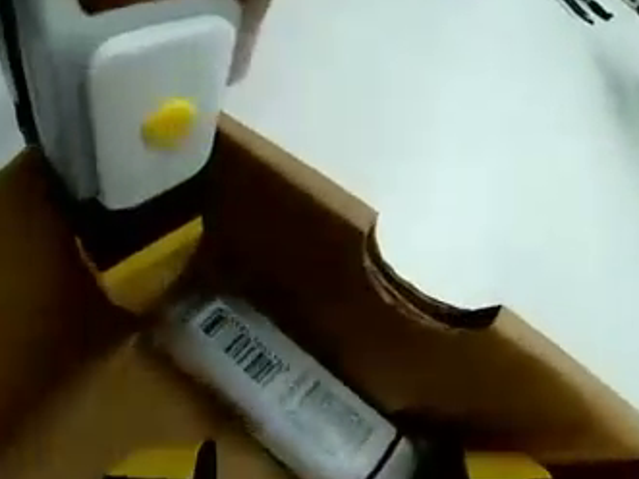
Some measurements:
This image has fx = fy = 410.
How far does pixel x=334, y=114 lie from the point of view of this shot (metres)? 0.216 meters
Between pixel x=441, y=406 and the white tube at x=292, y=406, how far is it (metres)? 0.041 meters
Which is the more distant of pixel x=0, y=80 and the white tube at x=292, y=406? Pixel x=0, y=80
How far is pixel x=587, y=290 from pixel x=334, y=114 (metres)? 0.178 meters
